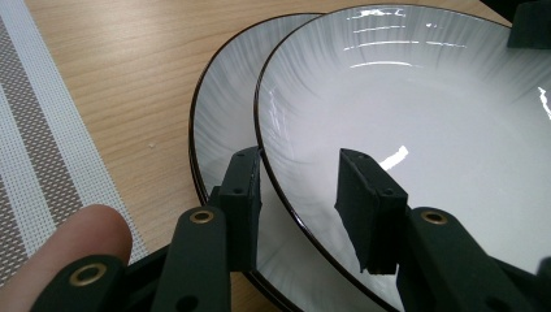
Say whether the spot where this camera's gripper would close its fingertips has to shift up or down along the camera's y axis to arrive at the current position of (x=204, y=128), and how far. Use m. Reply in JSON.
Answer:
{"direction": "up", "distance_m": 0.018}

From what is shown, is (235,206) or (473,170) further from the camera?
(473,170)

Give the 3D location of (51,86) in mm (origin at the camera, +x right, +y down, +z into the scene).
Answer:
(-121, -38, 150)

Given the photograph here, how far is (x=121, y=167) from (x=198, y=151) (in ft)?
0.20

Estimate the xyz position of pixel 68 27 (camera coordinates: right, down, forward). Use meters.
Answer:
(-0.130, -0.080, 0.175)

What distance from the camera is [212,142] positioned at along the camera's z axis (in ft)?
0.34

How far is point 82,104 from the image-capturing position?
0.490 feet

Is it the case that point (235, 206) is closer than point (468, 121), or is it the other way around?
point (235, 206)

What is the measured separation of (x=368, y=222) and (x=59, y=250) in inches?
3.10

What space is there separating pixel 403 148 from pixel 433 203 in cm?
3.3

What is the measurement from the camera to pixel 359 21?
6.61 inches

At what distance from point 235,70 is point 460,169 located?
0.441 ft

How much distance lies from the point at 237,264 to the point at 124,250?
32 millimetres

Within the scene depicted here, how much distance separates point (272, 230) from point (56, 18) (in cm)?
19.6

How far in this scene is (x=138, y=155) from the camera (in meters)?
0.14

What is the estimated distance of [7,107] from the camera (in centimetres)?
13.9

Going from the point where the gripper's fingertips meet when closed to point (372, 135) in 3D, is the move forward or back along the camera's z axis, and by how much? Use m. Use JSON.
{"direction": "forward", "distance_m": 0.041}

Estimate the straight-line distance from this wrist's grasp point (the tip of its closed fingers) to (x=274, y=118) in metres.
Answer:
0.03

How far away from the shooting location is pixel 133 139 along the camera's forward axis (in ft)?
0.48

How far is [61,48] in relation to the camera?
16.6 centimetres

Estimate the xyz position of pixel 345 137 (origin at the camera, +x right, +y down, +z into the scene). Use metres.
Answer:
(0.036, -0.010, 0.148)

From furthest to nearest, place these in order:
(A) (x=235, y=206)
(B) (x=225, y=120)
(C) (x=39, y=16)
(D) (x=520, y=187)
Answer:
(C) (x=39, y=16)
(D) (x=520, y=187)
(B) (x=225, y=120)
(A) (x=235, y=206)

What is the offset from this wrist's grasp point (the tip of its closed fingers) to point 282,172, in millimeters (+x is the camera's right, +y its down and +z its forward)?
(-7, -1, -2)

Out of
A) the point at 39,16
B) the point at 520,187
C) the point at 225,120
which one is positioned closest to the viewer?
the point at 225,120

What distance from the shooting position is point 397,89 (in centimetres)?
17.5

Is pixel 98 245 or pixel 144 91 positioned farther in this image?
pixel 144 91

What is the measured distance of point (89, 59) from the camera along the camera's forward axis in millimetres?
166
